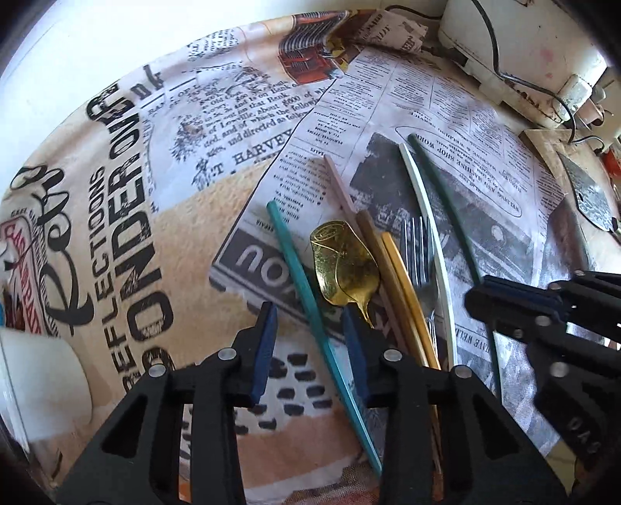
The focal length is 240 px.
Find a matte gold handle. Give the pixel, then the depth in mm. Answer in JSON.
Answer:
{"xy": [403, 287], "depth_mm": 122}

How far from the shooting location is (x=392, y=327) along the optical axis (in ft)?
0.407

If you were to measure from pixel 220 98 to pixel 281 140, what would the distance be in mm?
89

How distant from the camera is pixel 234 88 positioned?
182 mm

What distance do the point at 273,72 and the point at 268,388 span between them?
0.264 m

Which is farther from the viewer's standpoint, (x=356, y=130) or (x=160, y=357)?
(x=356, y=130)

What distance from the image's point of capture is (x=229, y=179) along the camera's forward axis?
0.151 m

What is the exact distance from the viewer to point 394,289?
123 millimetres

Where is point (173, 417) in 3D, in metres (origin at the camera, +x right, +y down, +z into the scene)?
(-0.045, 0.055, 0.054)

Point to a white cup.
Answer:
(39, 381)

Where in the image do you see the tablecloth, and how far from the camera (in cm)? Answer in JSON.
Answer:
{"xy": [186, 232], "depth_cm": 14.0}

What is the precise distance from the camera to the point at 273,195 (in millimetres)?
147

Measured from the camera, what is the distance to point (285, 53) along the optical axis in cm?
20.2

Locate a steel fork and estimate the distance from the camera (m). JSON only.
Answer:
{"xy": [419, 253], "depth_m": 0.134}

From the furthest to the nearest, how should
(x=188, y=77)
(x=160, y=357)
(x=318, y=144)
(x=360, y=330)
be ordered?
(x=188, y=77), (x=318, y=144), (x=160, y=357), (x=360, y=330)

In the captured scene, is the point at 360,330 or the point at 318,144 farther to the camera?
the point at 318,144

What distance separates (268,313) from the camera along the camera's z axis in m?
0.107

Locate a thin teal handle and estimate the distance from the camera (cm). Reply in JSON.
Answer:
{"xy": [306, 287], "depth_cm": 12.7}

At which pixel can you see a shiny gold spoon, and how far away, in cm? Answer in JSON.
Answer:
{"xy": [345, 264], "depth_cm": 12.1}

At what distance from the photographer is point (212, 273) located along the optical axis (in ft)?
0.434

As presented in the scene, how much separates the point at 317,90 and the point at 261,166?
3.83 inches

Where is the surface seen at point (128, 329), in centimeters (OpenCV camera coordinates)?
(-12.3, 5.4, 12.0)
